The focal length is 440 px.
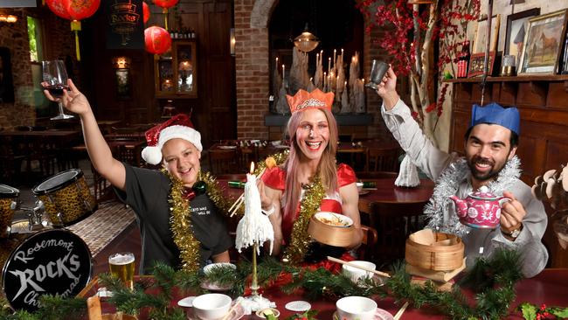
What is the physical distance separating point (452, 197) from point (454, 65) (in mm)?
4698

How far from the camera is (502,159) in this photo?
172 centimetres

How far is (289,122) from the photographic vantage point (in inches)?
87.0

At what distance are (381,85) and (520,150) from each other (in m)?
2.46

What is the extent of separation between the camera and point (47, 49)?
10844 millimetres

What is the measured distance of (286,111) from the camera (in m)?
7.36

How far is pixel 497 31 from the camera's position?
425 cm

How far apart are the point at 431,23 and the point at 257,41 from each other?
3081mm

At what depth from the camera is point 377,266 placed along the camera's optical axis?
126 inches

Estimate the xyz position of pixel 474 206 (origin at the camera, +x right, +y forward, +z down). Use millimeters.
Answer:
(595, 1367, 146)

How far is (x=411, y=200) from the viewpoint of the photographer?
311 cm

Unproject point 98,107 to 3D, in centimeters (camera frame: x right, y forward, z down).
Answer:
(-523, 1230, -147)

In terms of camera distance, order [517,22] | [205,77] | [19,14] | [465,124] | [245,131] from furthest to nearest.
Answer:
[205,77], [19,14], [245,131], [465,124], [517,22]

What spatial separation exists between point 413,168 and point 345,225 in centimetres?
200

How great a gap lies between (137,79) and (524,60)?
10468 mm

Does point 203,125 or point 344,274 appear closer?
point 344,274

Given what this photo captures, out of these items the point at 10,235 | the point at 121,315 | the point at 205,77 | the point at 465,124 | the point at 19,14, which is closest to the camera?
the point at 121,315

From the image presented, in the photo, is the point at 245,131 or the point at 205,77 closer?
the point at 245,131

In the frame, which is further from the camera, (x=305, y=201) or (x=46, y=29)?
(x=46, y=29)

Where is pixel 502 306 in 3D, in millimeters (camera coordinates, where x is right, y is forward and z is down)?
(652, 1300, 436)

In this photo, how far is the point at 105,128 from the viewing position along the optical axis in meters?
10.0

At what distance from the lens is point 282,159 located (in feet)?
7.91

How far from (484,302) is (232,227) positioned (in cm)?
184
